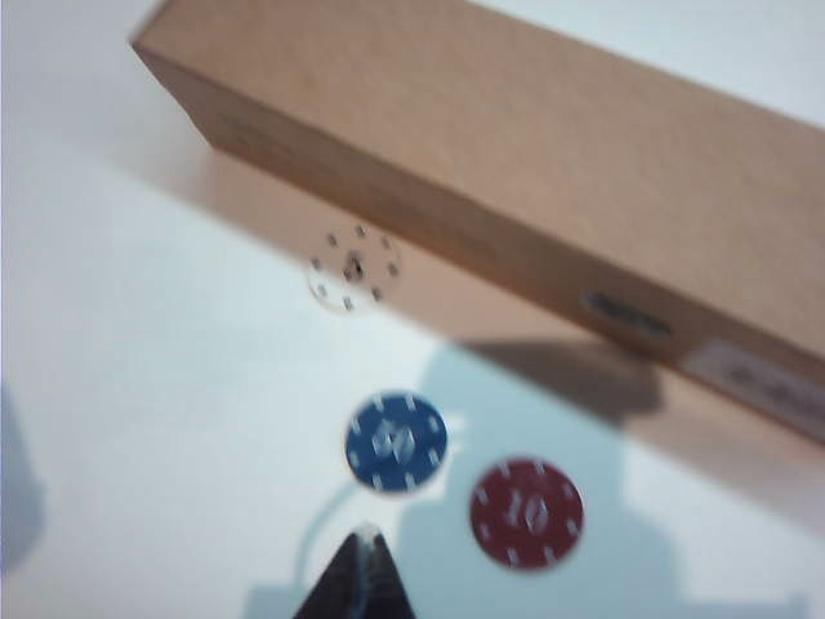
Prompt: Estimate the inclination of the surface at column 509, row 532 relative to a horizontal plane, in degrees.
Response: approximately 2°

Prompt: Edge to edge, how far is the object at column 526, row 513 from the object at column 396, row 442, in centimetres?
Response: approximately 1.5 centimetres

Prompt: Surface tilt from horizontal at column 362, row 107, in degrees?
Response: approximately 0°

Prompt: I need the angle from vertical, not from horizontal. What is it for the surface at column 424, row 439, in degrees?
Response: approximately 89°

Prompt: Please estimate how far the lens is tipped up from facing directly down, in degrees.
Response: approximately 18°

